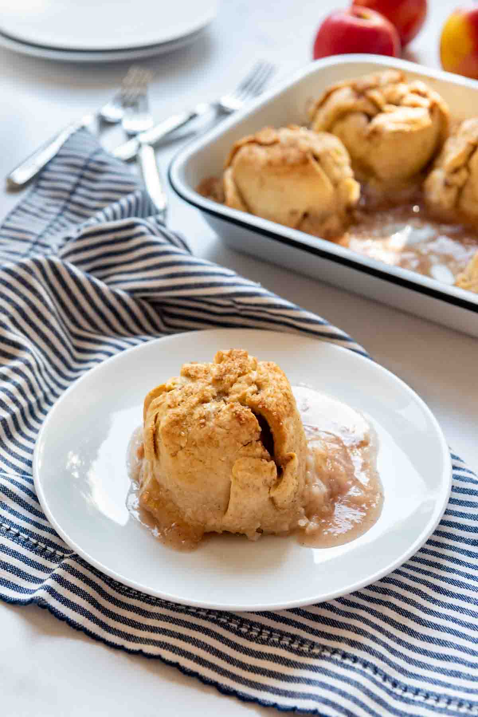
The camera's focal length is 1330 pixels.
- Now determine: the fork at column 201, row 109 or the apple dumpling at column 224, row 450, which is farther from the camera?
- The more distant is the fork.
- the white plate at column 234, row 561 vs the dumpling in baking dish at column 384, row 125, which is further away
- It's the dumpling in baking dish.
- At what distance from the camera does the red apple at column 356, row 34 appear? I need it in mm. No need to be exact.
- It's about 1048 mm away.
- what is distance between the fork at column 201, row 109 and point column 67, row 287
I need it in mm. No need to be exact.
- 282 mm
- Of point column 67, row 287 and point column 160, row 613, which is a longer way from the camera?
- Probably point column 67, row 287.
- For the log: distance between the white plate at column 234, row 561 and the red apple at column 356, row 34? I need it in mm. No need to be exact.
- About 530 mm, straight-line.
